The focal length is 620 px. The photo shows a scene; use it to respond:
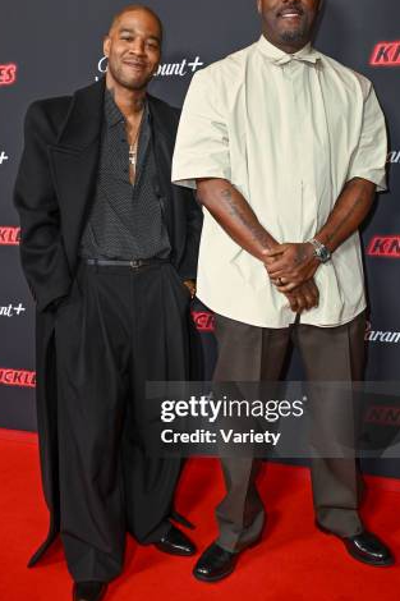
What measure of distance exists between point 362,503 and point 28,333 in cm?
186

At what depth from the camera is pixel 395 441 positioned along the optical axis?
285 cm

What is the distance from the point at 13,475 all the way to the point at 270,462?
4.09 ft

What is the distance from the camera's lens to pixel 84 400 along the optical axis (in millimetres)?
2171

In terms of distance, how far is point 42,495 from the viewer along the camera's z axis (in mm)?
2805

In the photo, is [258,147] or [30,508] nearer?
[258,147]

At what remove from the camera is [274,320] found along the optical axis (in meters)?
2.11

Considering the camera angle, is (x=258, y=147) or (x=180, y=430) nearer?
(x=258, y=147)

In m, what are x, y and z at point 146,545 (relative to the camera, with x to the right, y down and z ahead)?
(-0.21, 0.94, 2.40)

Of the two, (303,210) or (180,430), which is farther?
(180,430)

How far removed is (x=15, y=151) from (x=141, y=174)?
1214 millimetres

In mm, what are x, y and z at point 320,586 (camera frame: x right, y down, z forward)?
(419, 994, 2166)

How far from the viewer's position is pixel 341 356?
225 centimetres

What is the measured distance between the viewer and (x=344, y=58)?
258cm

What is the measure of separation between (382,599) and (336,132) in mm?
1599

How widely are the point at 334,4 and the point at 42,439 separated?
210cm

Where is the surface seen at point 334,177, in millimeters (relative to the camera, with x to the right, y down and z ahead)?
(473, -435, 2166)

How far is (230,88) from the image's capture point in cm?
208

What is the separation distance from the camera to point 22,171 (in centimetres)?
213

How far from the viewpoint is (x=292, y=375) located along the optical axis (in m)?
2.95

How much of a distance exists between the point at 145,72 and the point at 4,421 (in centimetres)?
213
